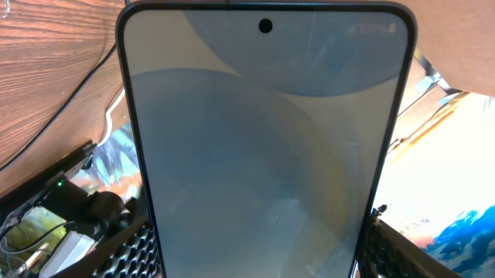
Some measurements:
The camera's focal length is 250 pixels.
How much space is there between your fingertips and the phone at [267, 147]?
3.7 cm

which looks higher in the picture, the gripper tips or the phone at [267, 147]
the phone at [267, 147]

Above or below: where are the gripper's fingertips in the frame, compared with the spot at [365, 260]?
above

